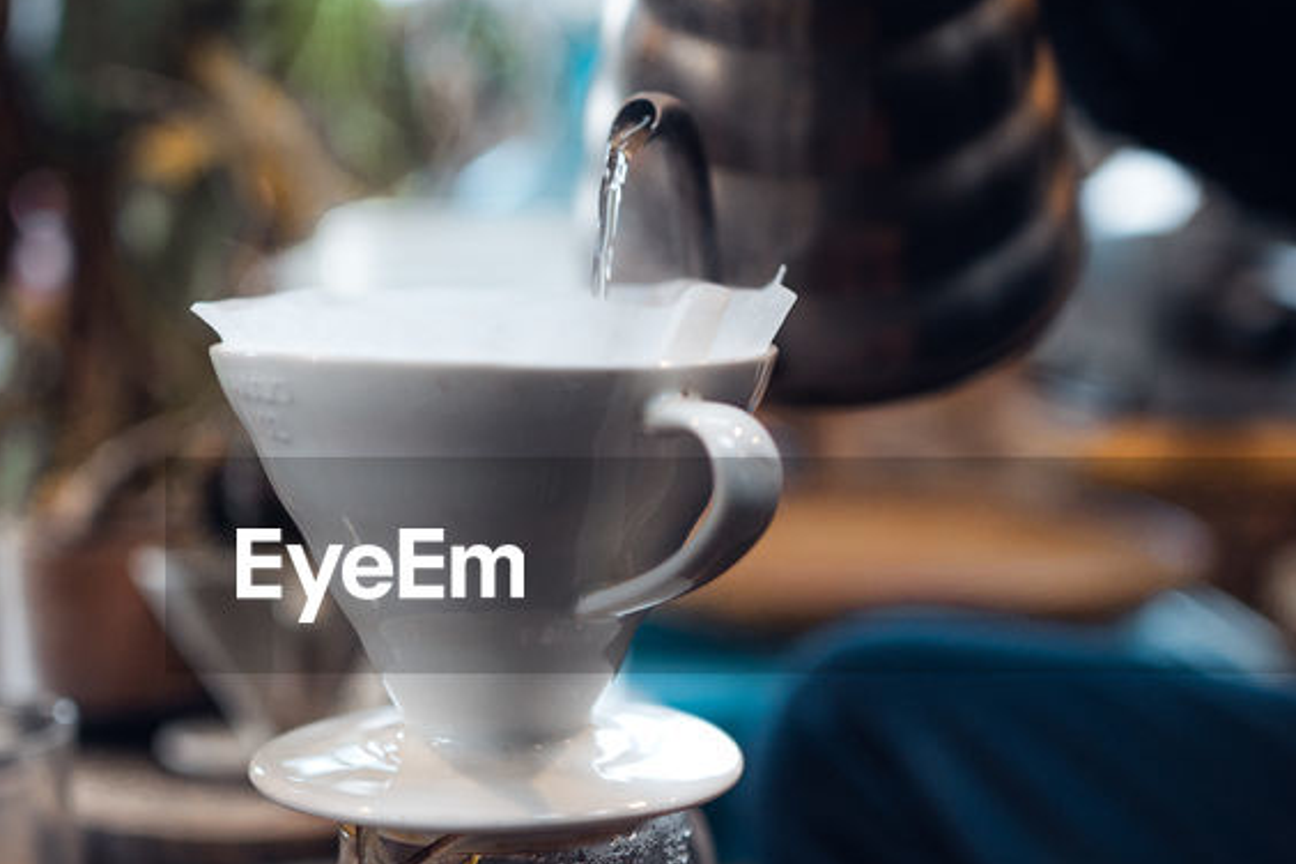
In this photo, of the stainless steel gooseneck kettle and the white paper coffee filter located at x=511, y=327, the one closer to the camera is the white paper coffee filter.
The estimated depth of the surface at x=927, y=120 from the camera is 589 millimeters.
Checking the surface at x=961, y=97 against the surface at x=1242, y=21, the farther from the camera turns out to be the surface at x=1242, y=21.
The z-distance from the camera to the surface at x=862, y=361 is 603 millimeters.
